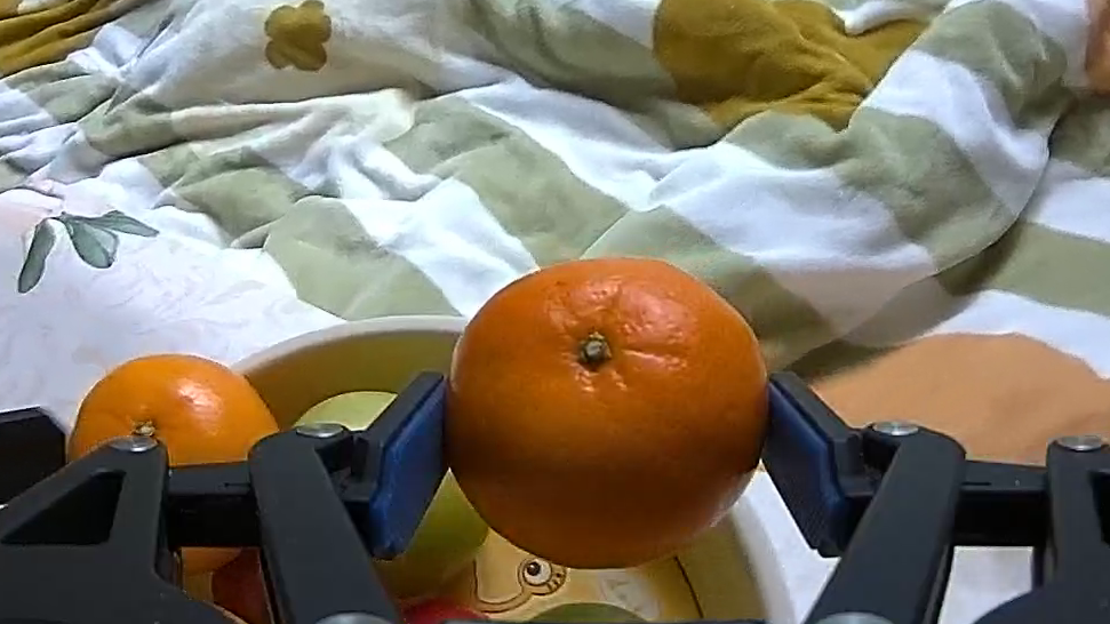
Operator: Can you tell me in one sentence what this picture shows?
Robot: A black gripper with blue pads holds an orange citrus fruit above a bowl of other fruit, with a patterned blanket behind it.
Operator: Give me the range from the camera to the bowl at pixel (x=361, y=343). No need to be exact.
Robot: around 23 cm
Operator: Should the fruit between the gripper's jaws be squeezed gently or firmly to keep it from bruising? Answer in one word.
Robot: Gently
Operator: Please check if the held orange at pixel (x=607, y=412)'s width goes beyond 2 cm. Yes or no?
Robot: yes
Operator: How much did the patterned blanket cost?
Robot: I can't tell the blanket's price from the photo.
